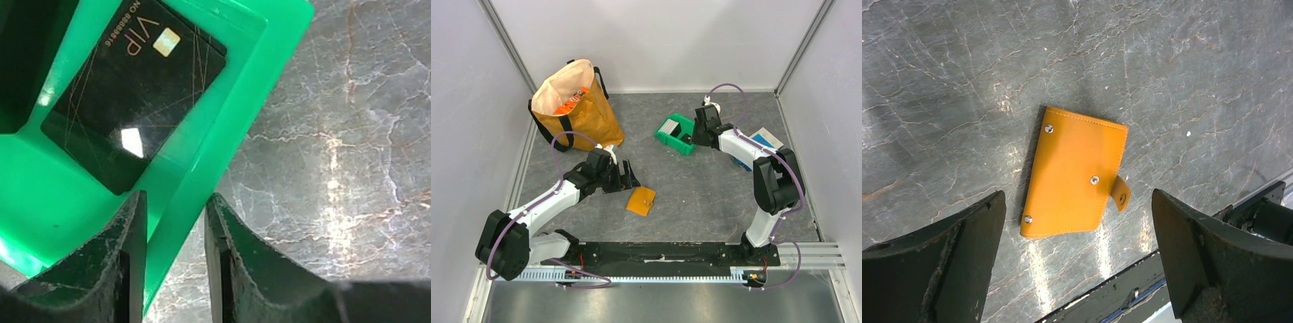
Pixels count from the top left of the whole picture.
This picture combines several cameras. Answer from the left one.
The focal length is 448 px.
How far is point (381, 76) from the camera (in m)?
0.194
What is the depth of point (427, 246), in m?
0.204
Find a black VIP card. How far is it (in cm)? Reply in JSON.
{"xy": [131, 86], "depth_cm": 20.3}
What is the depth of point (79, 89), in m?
0.208
